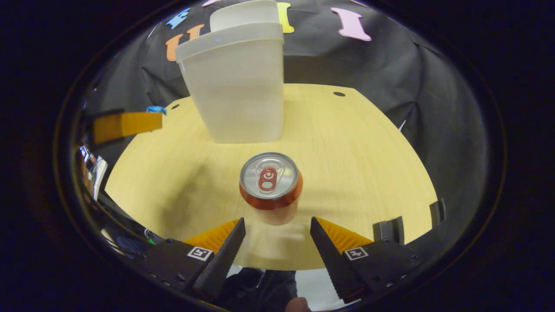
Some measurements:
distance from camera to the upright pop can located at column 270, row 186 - 11.6 cm.
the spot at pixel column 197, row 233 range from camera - 17.9 cm.
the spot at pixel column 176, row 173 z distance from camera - 27.2 cm.
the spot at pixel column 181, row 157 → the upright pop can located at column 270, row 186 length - 32.1 cm.
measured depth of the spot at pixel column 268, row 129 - 29.2 cm.
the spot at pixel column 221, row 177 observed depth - 25.9 cm.
